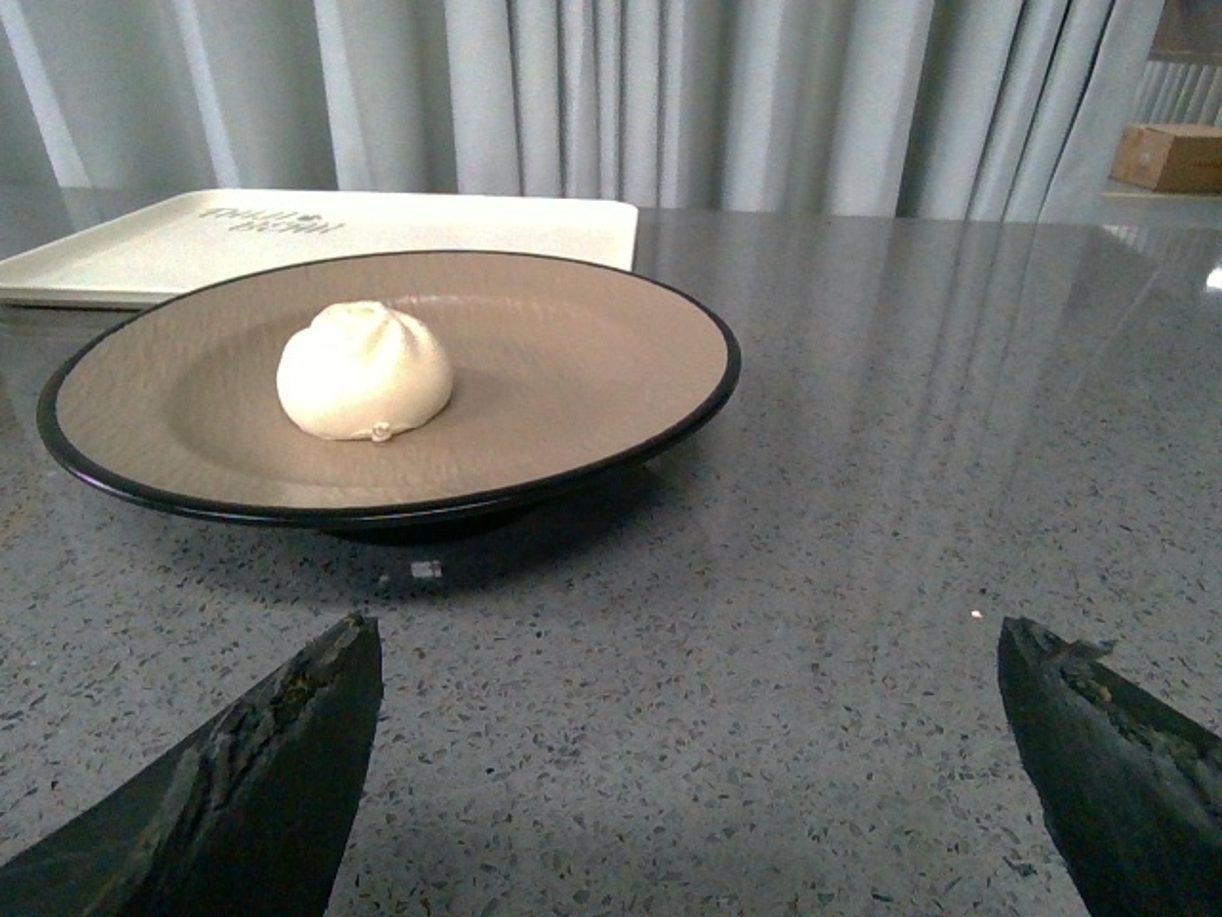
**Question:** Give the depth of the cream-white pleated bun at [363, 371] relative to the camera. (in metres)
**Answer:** about 0.240 metres

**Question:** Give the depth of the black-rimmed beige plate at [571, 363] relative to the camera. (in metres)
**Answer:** about 0.306 metres

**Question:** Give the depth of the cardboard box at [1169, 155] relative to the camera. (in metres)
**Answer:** about 0.715 metres

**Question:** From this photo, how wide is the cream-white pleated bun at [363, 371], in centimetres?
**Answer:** about 5.7 centimetres

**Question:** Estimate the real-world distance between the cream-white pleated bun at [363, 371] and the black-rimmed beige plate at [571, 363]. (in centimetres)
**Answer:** about 9.2 centimetres

